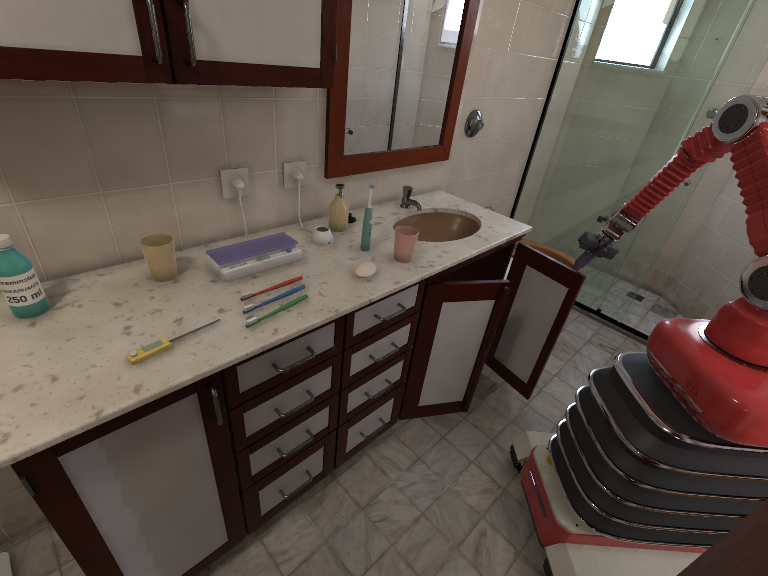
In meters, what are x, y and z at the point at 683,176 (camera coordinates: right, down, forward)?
(0.838, -0.312, 1.074)

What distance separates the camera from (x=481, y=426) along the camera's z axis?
168.0cm

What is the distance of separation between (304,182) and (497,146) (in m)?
1.364

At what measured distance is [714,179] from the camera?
2474mm

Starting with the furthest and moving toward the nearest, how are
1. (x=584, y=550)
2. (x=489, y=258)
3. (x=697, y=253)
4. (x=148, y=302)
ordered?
1. (x=697, y=253)
2. (x=489, y=258)
3. (x=584, y=550)
4. (x=148, y=302)

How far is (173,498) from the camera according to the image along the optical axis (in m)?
0.866

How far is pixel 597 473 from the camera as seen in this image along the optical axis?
106.0 cm

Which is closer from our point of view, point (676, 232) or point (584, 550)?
point (584, 550)

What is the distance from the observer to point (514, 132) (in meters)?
2.244

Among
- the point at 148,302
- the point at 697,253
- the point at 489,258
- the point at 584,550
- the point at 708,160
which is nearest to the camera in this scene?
the point at 148,302

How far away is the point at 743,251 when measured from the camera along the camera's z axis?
2.287m

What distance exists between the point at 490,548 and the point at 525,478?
0.259m

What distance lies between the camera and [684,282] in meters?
2.685

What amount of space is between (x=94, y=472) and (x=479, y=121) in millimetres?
1932

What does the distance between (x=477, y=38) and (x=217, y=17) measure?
128.7cm

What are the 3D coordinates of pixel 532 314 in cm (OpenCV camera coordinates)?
(62.9, 11.2, 162.6)

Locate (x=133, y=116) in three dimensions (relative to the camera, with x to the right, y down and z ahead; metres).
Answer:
(-0.572, -0.392, 0.876)

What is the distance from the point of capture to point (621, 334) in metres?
2.400

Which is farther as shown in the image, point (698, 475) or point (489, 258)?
point (489, 258)

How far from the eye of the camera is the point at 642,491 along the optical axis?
1.003m

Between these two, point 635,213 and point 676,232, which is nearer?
point 635,213

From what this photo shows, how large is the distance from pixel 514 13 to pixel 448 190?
2.732 feet

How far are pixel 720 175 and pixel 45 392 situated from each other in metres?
3.380
